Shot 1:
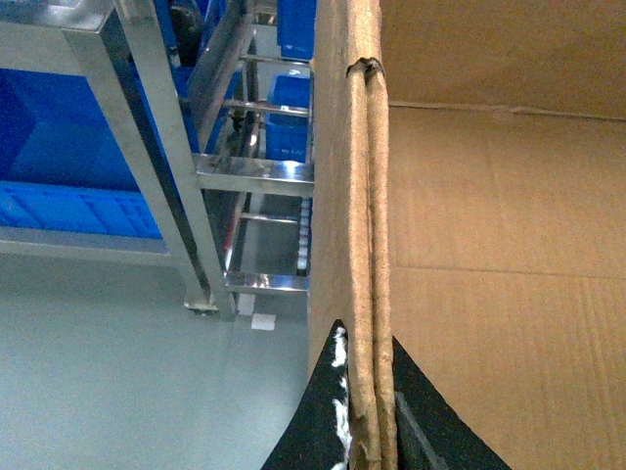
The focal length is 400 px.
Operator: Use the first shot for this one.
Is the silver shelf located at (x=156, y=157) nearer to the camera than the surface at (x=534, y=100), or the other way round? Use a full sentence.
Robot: In the depth comparison of the surface at (x=534, y=100) and the silver shelf located at (x=156, y=157), the closer one is the surface at (x=534, y=100).
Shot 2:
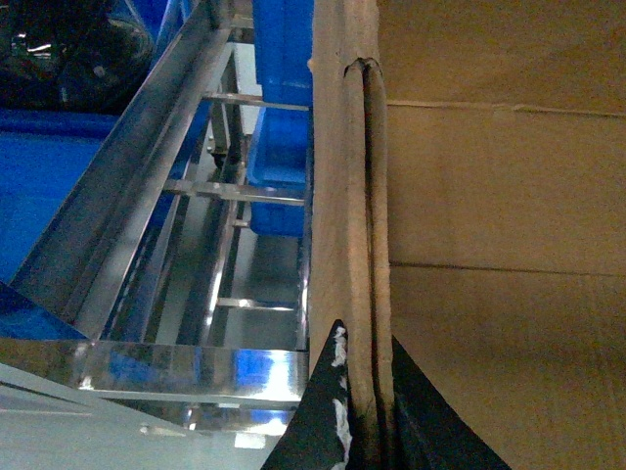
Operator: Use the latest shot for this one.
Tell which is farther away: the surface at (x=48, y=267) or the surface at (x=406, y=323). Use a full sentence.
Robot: Ranking the surface at (x=48, y=267) and the surface at (x=406, y=323) by depth, the farther comes out as the surface at (x=48, y=267).
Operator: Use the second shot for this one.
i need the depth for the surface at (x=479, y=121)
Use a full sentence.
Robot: Looking through the camera, the surface at (x=479, y=121) is about 32.1 centimetres away.
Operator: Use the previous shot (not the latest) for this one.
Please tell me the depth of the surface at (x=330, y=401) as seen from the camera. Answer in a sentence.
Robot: The distance from the camera to the surface at (x=330, y=401) comes out to 6.8 centimetres.
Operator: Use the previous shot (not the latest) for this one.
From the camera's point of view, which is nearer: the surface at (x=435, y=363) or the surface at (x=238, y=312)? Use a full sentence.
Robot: Depth-wise, of the surface at (x=435, y=363) and the surface at (x=238, y=312), the nearer is the surface at (x=435, y=363).
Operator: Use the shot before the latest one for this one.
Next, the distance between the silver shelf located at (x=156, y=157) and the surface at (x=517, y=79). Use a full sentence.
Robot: The straight-line distance between the silver shelf located at (x=156, y=157) and the surface at (x=517, y=79) is 45.6 centimetres.
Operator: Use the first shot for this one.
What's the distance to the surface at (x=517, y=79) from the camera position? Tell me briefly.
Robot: The surface at (x=517, y=79) is at a depth of 29.5 centimetres.
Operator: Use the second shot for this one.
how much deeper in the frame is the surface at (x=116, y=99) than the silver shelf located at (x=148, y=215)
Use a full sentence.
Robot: Measured from the camera, the surface at (x=116, y=99) sits behind the silver shelf located at (x=148, y=215) by 20.6 centimetres.
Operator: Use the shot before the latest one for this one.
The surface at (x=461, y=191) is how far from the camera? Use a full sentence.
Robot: The surface at (x=461, y=191) has a depth from the camera of 30.1 centimetres.
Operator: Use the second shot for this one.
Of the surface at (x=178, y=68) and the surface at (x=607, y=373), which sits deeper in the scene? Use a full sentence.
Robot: Of the pair the surface at (x=178, y=68) and the surface at (x=607, y=373), the one farther out is the surface at (x=178, y=68).
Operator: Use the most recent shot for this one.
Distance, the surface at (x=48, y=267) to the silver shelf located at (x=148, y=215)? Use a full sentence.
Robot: The actual distance between the surface at (x=48, y=267) and the silver shelf located at (x=148, y=215) is close to 11.8 centimetres.
